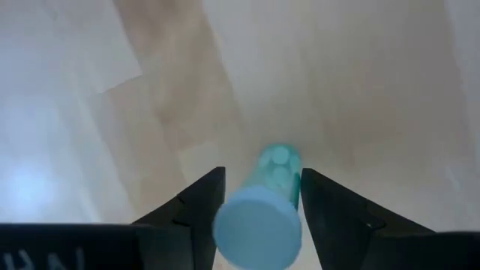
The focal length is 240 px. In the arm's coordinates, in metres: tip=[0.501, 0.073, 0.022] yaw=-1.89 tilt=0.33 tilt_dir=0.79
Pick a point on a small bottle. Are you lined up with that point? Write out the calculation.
Small bottle: at (258, 224)
Where the gripper would land: (264, 179)
Error right in the image: about 0.007 m (as if seen from straight overhead; perspective puts the point's pixel left of the landing spot)
Error up in the image: about 0.001 m
Image right, in the arm's axes = (cos(yaw), sin(yaw)) = (cos(-1.89), sin(-1.89)) = (-0.314, -0.949)
Image up, in the arm's axes = (-sin(yaw), cos(yaw)) = (0.949, -0.314)
Move = error right * image right + error up * image up = 0.007 * (-0.314, -0.949) + 0.001 * (0.949, -0.314) = (-0.001, -0.007) m
Goal = tip + move = (0.501, 0.073) + (-0.001, -0.007) = (0.500, 0.066) m
Distance to move = sqrt((-0.001)^2 + (-0.007)^2) = 0.007 m
Lined up (within 0.02 m)? 0.007 < 0.02, so yes
